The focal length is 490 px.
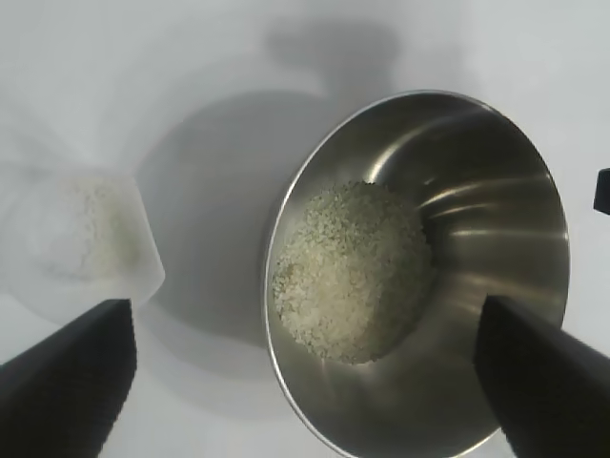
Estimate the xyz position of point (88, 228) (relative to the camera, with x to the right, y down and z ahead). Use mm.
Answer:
(-133, 7, 295)

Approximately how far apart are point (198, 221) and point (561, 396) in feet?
0.87

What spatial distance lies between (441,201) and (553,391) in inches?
10.33

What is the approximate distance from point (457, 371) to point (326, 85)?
0.21m

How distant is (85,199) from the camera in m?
0.29

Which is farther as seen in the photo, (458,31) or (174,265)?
(458,31)

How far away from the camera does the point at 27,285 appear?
281 mm

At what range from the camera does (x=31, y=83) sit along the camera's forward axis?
0.28 m

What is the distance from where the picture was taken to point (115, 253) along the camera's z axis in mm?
300

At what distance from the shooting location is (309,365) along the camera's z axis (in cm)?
32.2

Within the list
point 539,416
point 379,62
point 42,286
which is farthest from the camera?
point 379,62

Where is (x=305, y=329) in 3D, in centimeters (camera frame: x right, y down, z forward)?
(-0.4, 7.6, 33.1)

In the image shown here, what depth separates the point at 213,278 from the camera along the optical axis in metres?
0.33

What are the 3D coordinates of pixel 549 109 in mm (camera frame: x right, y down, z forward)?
(209, -94, 435)

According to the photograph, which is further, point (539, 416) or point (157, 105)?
point (157, 105)

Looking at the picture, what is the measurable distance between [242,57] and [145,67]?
0.06 m

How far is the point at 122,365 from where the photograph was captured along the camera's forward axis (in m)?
0.12

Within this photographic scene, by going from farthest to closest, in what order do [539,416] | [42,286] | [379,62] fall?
[379,62] → [42,286] → [539,416]

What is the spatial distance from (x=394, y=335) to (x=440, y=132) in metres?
0.15

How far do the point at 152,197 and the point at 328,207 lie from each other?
0.386ft

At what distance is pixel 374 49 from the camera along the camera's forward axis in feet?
1.23

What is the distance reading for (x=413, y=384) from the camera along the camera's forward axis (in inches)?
12.41
